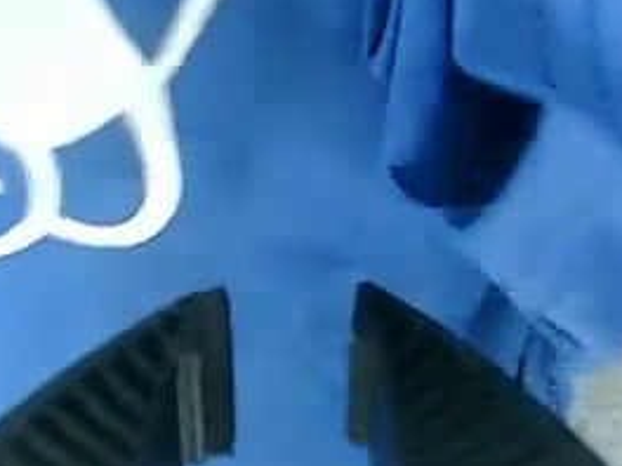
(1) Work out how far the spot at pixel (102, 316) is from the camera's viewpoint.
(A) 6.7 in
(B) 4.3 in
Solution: (A) 6.7 in
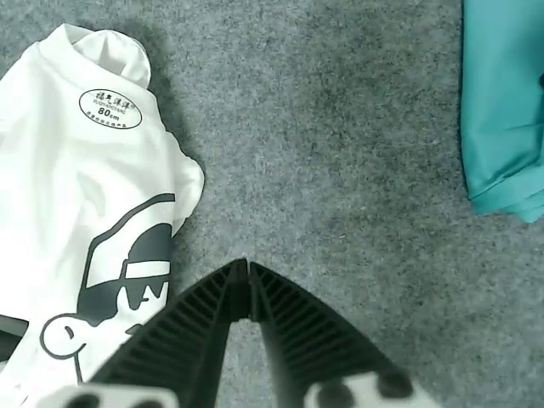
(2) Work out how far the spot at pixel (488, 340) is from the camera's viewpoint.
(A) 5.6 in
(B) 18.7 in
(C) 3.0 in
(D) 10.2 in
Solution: (D) 10.2 in
